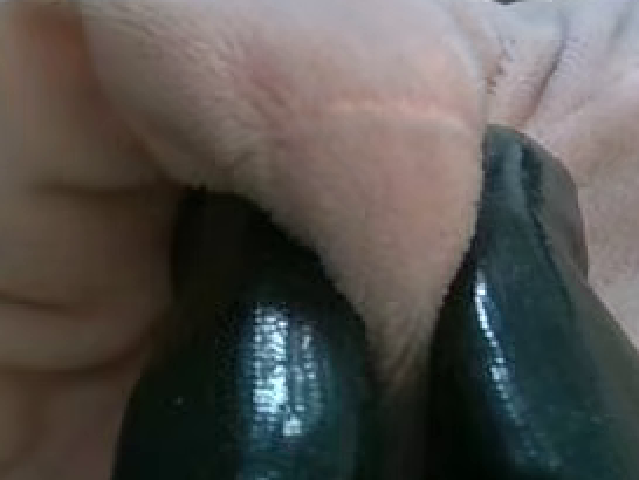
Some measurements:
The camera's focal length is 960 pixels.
Need the closer of the surface at [118, 197] and the surface at [345, 183] to the camera. Return JSON. Answer: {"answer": "surface at [345, 183]"}
What's the range from the camera to the pink fabric at pixel [317, 78] in centimeters? Return JSON. Answer: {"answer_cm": 6.5}
What depth does the camera see the surface at [434, 211] at in centimeters? Return JSON. Answer: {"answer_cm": 6.4}
Please determine whether the surface at [15, 432] is closer to the camera than the surface at [115, 64]. Return JSON. Answer: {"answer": false}
Could you estimate how far the surface at [291, 190] is from the camera in centimeters? Return JSON. Answer: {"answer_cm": 6.4}
I'm wondering how far the surface at [115, 64] is from the pink fabric at pixel [317, 78]. Give it in centimeters. Return JSON. Answer: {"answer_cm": 1.6}
I want to know how far the surface at [155, 101] is from the camera. Give it in centimeters. Return JSON. Answer: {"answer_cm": 6.9}
